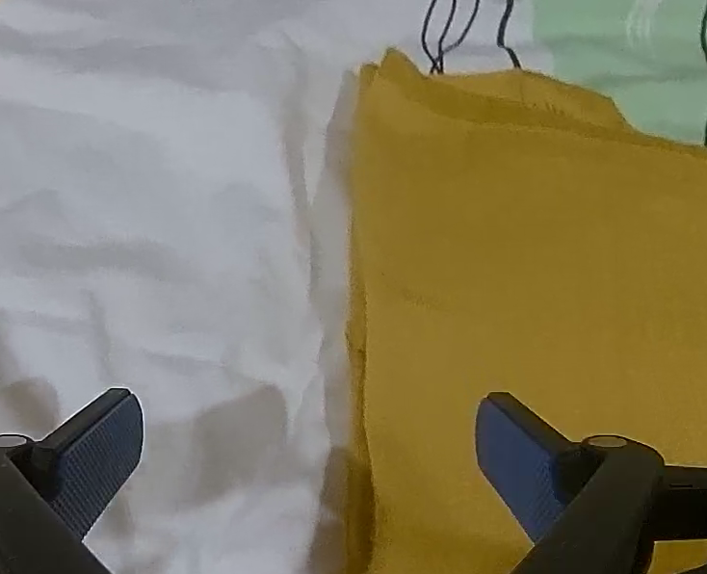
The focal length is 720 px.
Can you tell if the spot at (631, 527) is closer to the camera than the spot at (100, 309)? -> Yes
The spot at (257, 428) — depth? -> 0.224m
Of the spot at (425, 434) and the spot at (242, 30), which is a longer way from the camera? -> The spot at (242, 30)
Find the real distance, not the image one, between the spot at (100, 309) and the spot at (44, 195). -> 0.060m
